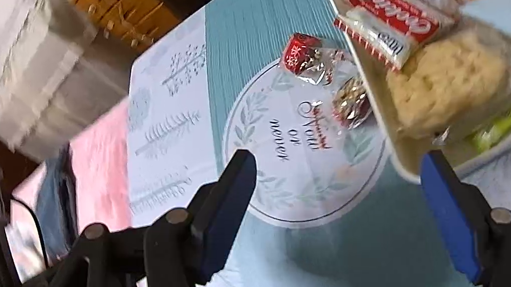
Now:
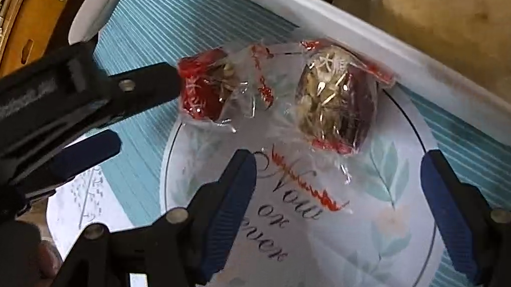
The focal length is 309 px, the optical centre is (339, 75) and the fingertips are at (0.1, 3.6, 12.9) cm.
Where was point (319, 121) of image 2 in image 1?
[341, 105]
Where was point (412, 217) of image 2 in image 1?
[356, 177]
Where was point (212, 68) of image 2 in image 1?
[310, 48]
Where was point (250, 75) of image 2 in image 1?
[327, 63]
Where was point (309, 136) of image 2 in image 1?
[334, 109]
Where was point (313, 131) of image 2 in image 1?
[336, 107]
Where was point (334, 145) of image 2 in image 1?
[341, 119]
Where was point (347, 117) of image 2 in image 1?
[353, 111]
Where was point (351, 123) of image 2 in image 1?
[353, 115]
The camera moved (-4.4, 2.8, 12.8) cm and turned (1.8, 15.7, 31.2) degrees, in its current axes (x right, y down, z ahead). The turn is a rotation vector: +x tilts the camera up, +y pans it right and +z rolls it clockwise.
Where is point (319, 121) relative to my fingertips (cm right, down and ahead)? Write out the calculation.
In image 1: (341, 105)
Lens distortion: small
Corrected for the turn = (341, 105) rotated by (-1.8, -15.7, -31.2) degrees = (277, 133)
Disparity in x = 277 - 319 = -42 px
Pixels from centre = 277 - 339 = -62 px
Depth = (focal length · move right - pixels from centre · move ahead) / disparity = (309 · (-4.4) - (-62) · 12.8) / (-42) = (-1359.6 - (-793.6)) / (-42) = -566 / (-42) = 13.5 cm
Right of the camera = (x - centre x) · depth / focal length = (319 - 339) · 13.5 / 309 = -0.9 cm
Down from the camera = (y - centre y) · depth / focal length = (121 - 75) · 13.5 / 309 = 2.0 cm
Offset = (right, down, depth) - fingertips = (-0.9, 2.0, 13.5) - (0.1, 3.6, 12.9) = (-1.0, -1.6, 0.6) cm
Between the fingers? maybe
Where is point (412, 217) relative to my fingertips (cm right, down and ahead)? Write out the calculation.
In image 1: (356, 177)
Lens distortion: noticeable, but triangulation still works here
Corrected for the turn = (356, 177) rotated by (-1.8, -15.7, -31.2) degrees = (328, 186)
Disparity in x = 328 - 412 = -84 px
Pixels from centre = 328 - 339 = -11 px
Depth = (focal length · move right - pixels from centre · move ahead) / disparity = (309 · (-4.4) - (-11) · 12.8) / (-84) = (-1359.6 - (-140.8)) / (-84) = -1218.8 / (-84) = 14.5 cm
Right of the camera ≈ 3.8 cm
Down from the camera ≈ 7.3 cm
Offset = (right, down, depth) - fingertips = (3.8, 7.3, 14.5) - (0.1, 3.6, 12.9) = (3.7, 3.7, 1.6) cm
Between the fingers? no
